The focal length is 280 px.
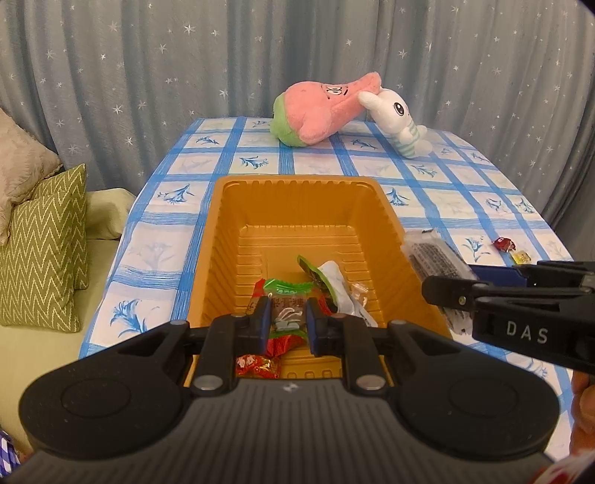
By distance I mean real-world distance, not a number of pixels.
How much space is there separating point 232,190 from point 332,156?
27.1 cm

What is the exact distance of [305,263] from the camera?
0.954 ft

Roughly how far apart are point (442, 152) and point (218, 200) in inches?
22.86

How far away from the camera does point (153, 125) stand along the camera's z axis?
74.2cm

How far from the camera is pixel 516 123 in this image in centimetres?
78.4

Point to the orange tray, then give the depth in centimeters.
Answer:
(298, 238), 36.6 centimeters

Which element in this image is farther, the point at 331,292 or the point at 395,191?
the point at 395,191

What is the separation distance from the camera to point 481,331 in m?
0.099

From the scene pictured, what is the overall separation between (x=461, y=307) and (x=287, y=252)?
24.0 centimetres

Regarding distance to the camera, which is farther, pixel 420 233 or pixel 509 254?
pixel 509 254

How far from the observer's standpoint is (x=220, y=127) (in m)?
0.648

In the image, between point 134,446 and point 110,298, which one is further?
point 110,298

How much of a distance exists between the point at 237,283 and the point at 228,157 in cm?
30.7

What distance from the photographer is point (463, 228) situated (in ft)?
1.301

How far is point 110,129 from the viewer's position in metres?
0.713

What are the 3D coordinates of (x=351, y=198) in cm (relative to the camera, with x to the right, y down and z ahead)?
(8.4, -5.0, 37.0)

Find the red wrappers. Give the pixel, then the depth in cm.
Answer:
(260, 363), 22.2 cm

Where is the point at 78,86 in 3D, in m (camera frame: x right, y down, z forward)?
(-0.699, -0.491, 0.615)

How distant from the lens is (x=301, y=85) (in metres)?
0.509
